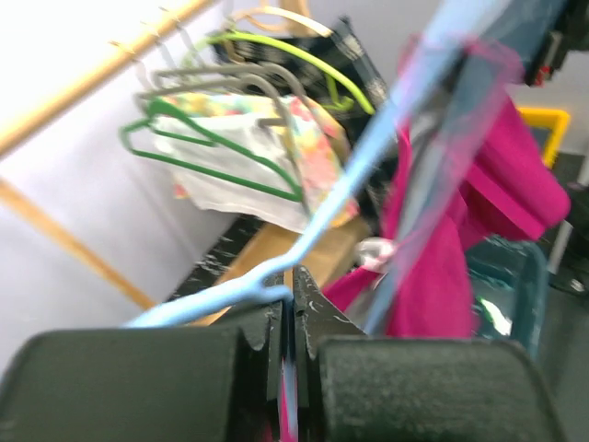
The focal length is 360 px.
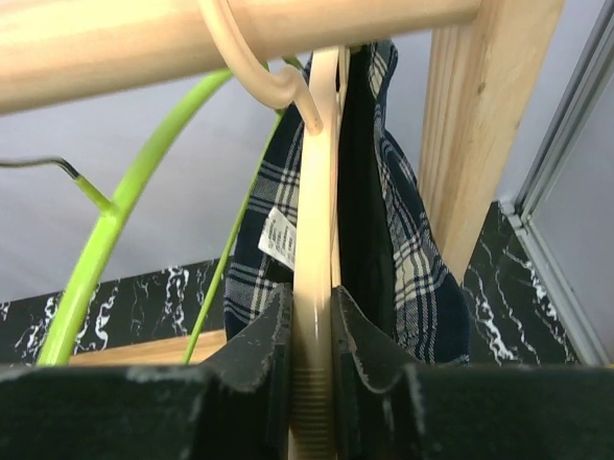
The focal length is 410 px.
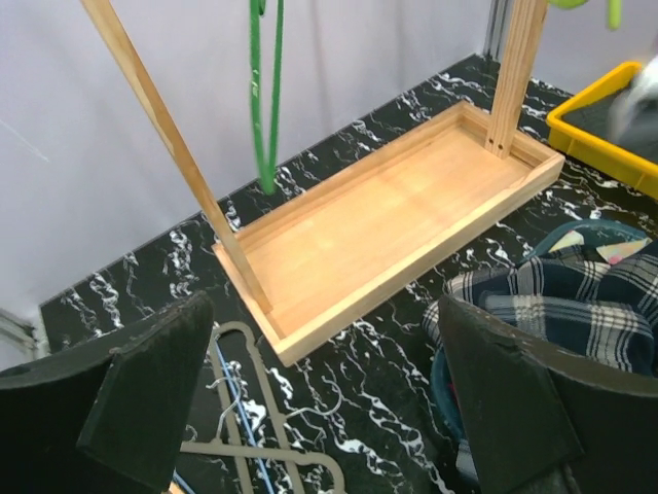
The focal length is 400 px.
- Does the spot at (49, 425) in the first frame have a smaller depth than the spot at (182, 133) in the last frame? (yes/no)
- Yes
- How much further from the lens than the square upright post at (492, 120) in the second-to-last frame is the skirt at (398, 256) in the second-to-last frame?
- 9.1 cm
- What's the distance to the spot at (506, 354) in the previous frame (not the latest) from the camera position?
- 57.8 cm
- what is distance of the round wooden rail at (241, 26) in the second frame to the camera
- 10.2 cm
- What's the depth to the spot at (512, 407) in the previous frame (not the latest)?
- 3.1 cm
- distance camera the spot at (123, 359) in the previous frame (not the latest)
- 63.7 cm
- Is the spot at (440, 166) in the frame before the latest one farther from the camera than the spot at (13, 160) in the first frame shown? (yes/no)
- No
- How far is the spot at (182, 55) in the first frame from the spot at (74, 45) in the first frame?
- 22.5 cm
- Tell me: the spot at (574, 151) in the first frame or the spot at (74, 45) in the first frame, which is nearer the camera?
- The spot at (74, 45) in the first frame
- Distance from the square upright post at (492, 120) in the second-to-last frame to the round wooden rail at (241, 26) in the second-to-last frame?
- 8.0 cm
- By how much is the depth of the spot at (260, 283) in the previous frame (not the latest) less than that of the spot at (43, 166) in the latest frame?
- 34.8 cm
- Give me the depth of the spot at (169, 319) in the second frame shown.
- 69.4 cm
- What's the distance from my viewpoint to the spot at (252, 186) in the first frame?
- 54.6 cm
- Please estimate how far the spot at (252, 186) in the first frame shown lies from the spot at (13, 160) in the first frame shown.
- 42.5 cm
